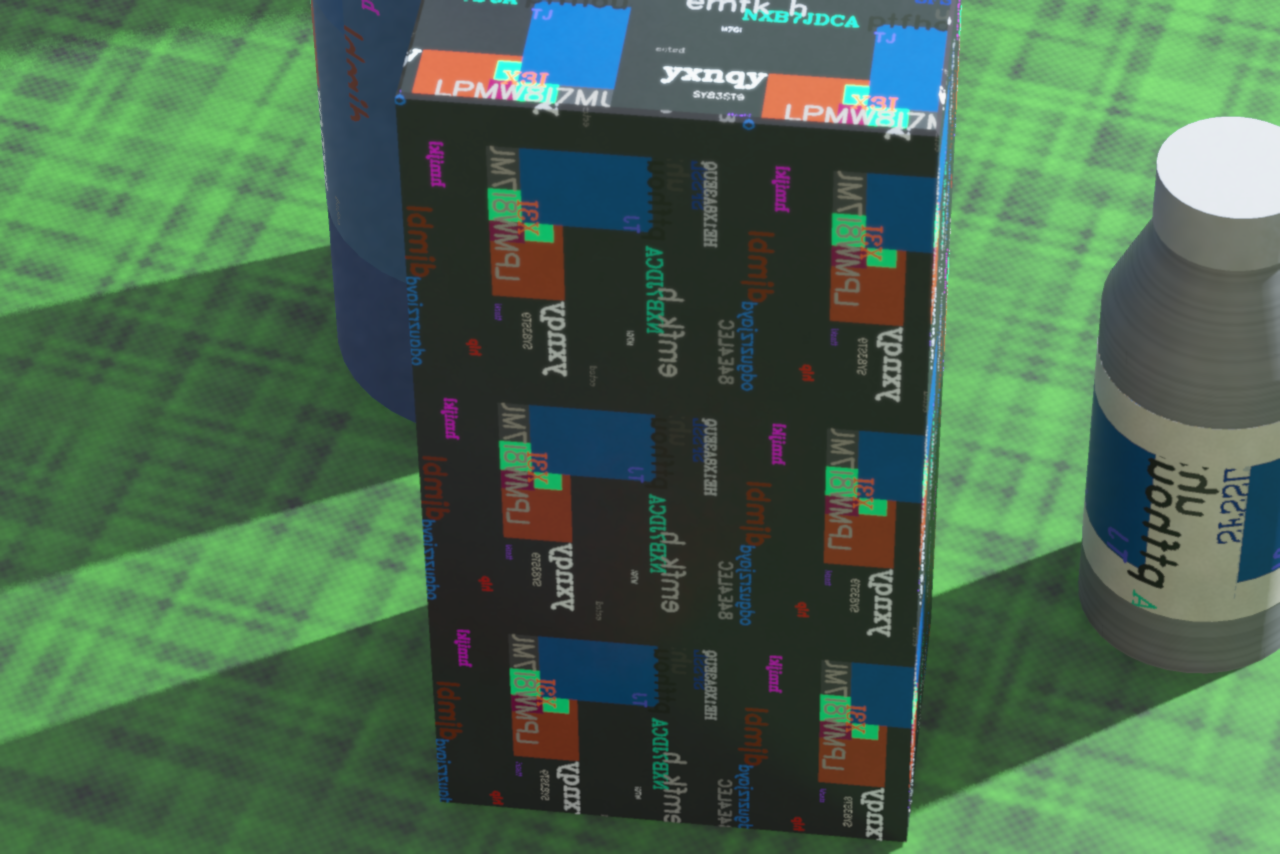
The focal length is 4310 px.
Operator: How far from the camera would you say the box located at (680, 399) is? Measure in inches. Round it. Answer in a sentence.
Robot: Seen from the camera, the box located at (680, 399) lies at a depth of 30 inches.
Operator: Please give distance of the box located at (680, 399) from the bottle located at (1191, 413). Measure in inches. Round it. Answer in a sentence.
Robot: The distance from the box located at (680, 399) to the bottle located at (1191, 413) is 5 inches.
Operator: Depth reading at the point at (630, 197)? Measure in inches. Round it. Answer in a sentence.
Robot: The camera's distance to the point at (630, 197) comes out to 29 inches.
Operator: How far is the bottle located at (1191, 413) from me, looking through this camera? Measure in inches. Round it. Answer in a sentence.
Robot: The distance between the lens and the bottle located at (1191, 413) is 33 inches.
Operator: Please estimate how far the point at (826, 740) lies from the point at (943, 209). Measure in inches. Round it. Answer in a sentence.
Robot: The vector from the point at (826, 740) to the point at (943, 209) has a length of 5 inches.
Operator: From the camera, how far is the point at (391, 229)? Measure in inches. Round it. Answer in a sentence.
Robot: The estimated depth of the point at (391, 229) from the camera is 35 inches.
Operator: the point at (943, 209) vs the point at (1143, 199), which is further away
Answer in a sentence.
Robot: Between the point at (943, 209) and the point at (1143, 199), the object deeper in the scene is the point at (1143, 199).
Operator: Say how far the point at (651, 84) is from the point at (391, 229). Measure in inches. Round it. Answer in a sentence.
Robot: In the real scene, the point at (651, 84) and the point at (391, 229) are separated by 7 inches, point to point.
